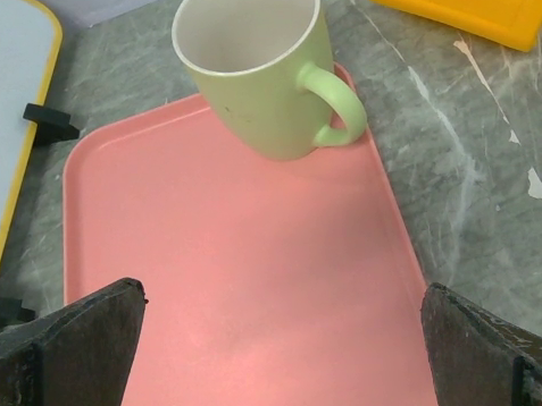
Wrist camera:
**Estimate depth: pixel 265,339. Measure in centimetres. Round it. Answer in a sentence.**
The depth is 29 centimetres.

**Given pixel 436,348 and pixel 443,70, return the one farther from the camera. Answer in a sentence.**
Pixel 443,70 lies farther out.

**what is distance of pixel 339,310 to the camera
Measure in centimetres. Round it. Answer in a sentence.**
Pixel 339,310 sits about 28 centimetres away.

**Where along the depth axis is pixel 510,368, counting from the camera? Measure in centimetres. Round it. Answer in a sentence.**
It's 8 centimetres away.

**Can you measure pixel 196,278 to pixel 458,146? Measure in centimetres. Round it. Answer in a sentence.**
They're about 19 centimetres apart.

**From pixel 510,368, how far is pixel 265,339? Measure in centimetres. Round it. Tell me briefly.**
Around 21 centimetres, point to point.

